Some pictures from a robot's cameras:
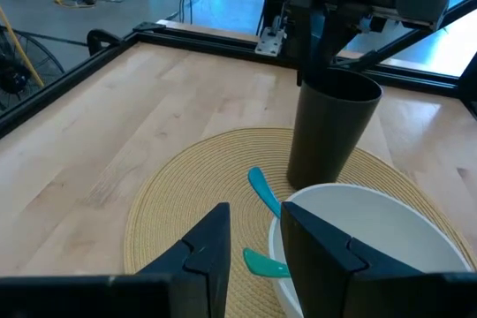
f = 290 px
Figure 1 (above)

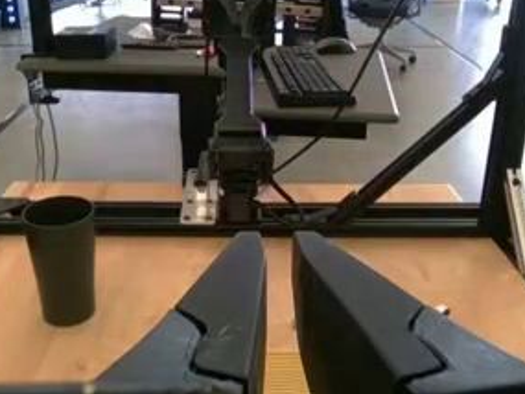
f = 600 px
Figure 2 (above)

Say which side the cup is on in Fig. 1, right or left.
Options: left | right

right

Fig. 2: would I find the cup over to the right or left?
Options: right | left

left

